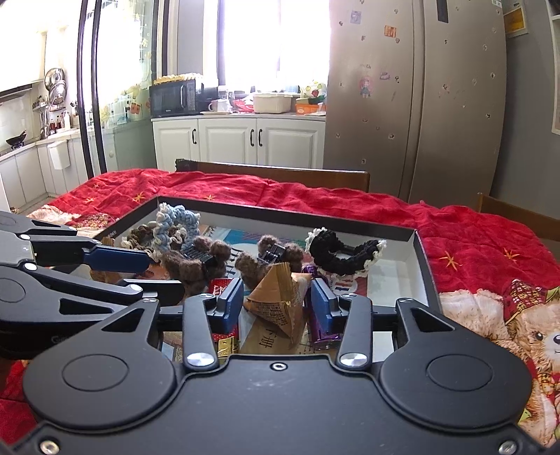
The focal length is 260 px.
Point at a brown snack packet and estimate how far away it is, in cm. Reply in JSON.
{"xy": [277, 299], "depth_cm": 16.1}
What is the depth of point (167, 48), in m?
1.774
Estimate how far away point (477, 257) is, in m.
0.250
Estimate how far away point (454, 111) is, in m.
0.915
